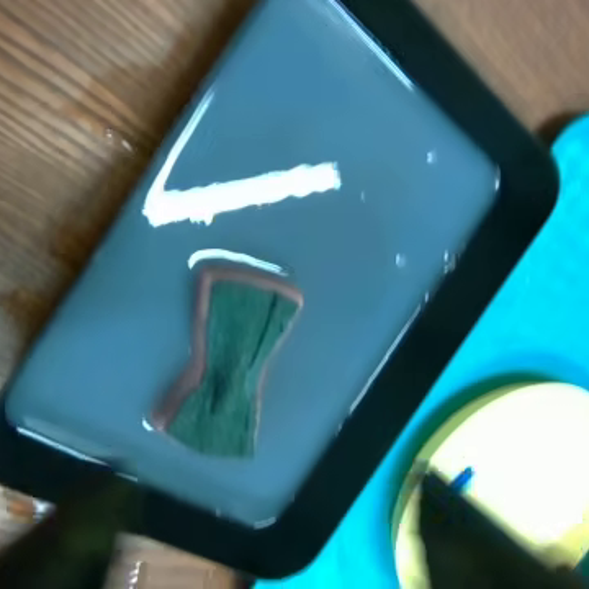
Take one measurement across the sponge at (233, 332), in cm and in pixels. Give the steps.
Physical size ≈ 9.9 cm
Edges: (203, 453), (251, 263)
Size in pixels = √((251 − 203)² + (453 − 263)²) = 196 px
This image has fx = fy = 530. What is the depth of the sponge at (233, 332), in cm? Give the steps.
Distance = focal length × physical size / size in pixels = 530 × 9.9 / 196 = 26.8 cm
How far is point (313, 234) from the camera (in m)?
0.28
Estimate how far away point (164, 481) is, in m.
0.29
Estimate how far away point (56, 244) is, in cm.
24.3
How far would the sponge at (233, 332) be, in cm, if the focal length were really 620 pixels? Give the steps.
Distance = focal length × physical size / size in pixels = 620 × 9.9 / 196 = 31.3 cm
